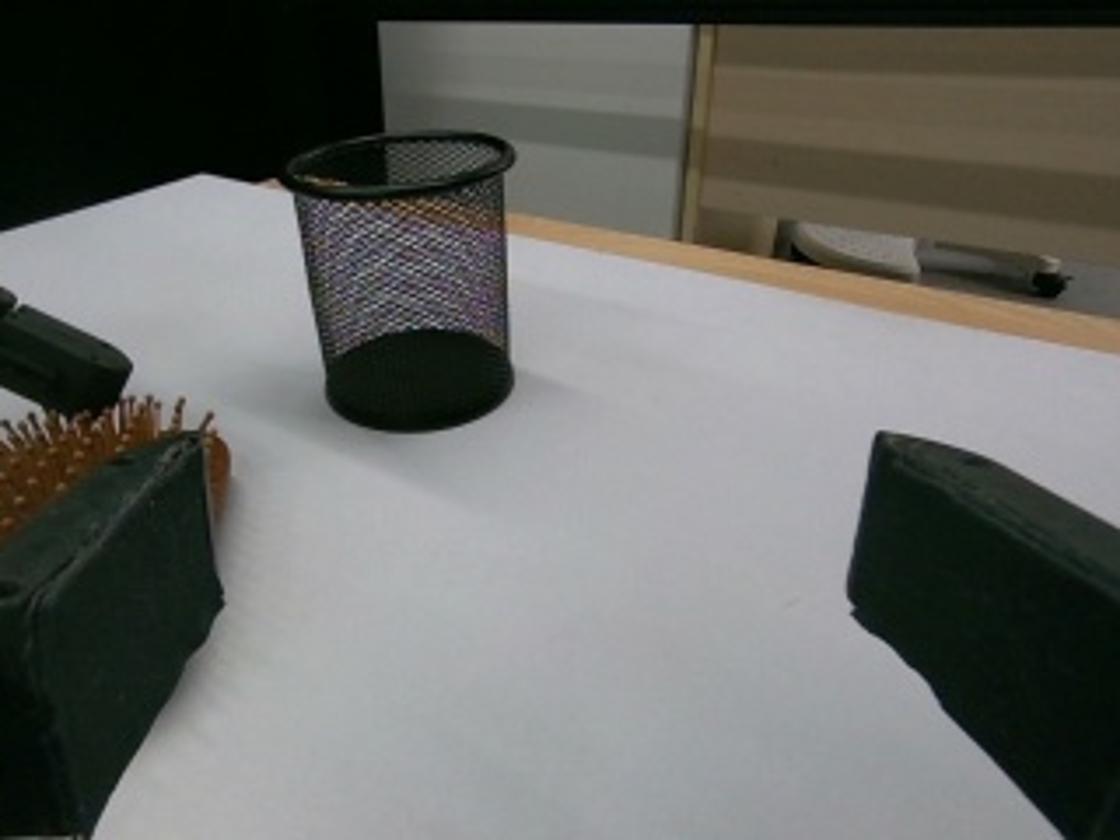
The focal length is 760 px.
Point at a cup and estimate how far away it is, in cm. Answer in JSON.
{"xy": [400, 194], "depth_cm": 25.6}
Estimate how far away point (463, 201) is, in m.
0.268
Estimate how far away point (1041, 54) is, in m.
1.075
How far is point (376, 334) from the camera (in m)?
0.288
